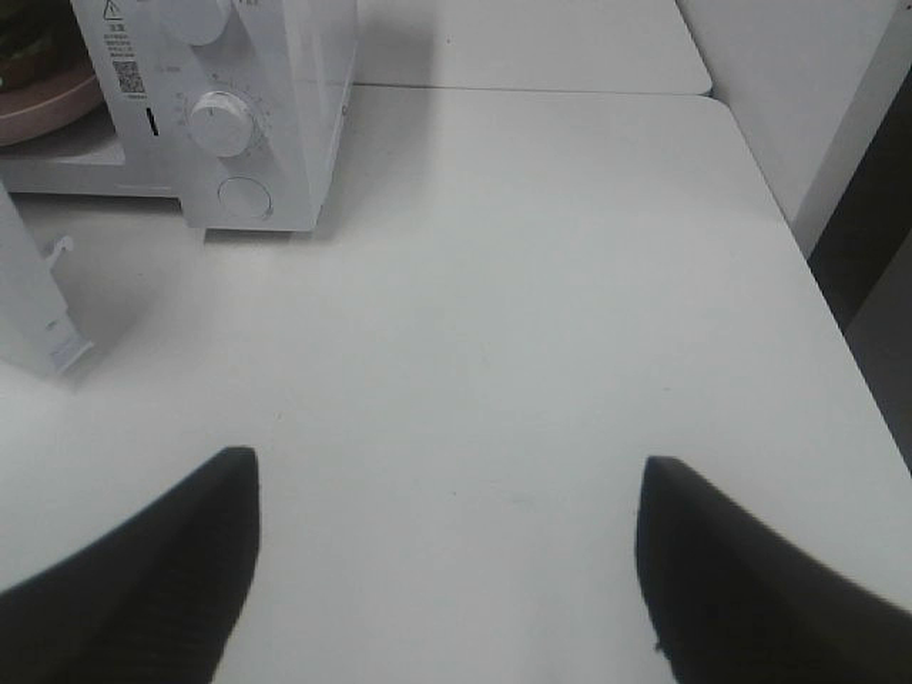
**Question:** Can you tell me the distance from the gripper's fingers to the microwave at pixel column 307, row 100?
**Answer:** approx. 380mm

